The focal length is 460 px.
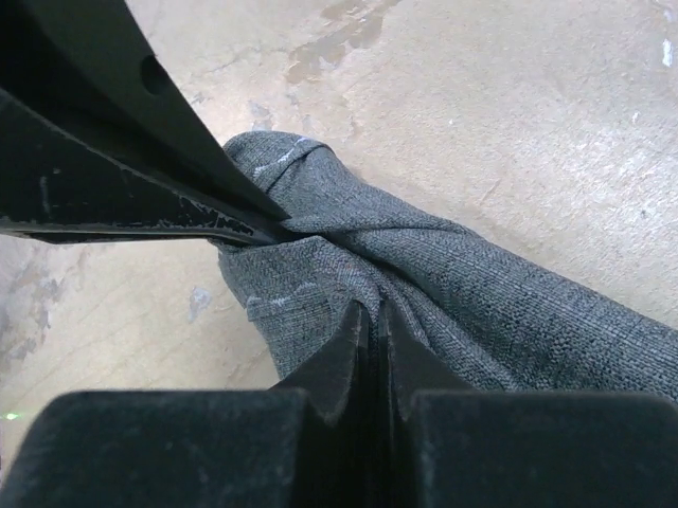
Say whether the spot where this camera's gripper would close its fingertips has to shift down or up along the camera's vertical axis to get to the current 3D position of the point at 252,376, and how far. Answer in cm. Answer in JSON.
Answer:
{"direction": "down", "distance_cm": 3.3}

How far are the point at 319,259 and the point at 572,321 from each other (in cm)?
7.7

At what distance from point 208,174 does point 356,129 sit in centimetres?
9.1

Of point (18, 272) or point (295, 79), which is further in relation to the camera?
point (18, 272)

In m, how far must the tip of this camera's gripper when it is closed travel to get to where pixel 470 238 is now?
0.038

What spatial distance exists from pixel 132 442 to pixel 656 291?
132 mm

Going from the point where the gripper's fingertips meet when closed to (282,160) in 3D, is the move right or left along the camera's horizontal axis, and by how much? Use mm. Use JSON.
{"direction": "left", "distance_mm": 34}

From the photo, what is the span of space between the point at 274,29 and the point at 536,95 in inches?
6.53

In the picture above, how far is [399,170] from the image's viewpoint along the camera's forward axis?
0.596 ft

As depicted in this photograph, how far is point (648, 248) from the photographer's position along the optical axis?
12.2cm

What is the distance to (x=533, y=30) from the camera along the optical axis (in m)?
0.165

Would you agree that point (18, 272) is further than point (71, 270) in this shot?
Yes

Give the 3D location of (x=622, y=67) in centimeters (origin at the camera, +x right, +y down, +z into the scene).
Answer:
(9.2, -6.1, 14.1)

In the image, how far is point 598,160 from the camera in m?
0.137

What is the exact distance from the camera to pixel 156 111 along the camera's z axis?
0.109 m

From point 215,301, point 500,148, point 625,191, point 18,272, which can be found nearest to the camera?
point 625,191

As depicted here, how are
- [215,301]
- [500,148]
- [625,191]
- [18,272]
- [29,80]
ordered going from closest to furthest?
[29,80]
[625,191]
[500,148]
[215,301]
[18,272]

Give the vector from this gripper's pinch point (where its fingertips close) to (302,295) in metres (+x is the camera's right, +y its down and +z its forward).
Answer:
(-0.023, -0.004, 0.004)

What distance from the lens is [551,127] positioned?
15.0 cm

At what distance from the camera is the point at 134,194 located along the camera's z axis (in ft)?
0.360

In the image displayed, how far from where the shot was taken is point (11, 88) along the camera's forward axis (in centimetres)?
8.1

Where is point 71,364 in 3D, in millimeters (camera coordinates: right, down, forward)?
(-156, 65, 282)

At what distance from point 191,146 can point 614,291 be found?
0.122 meters

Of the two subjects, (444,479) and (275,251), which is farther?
(275,251)

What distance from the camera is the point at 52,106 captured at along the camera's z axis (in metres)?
0.087

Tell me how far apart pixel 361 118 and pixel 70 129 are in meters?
0.133

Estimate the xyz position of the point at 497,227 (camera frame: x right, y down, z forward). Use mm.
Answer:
(53, -9, 151)
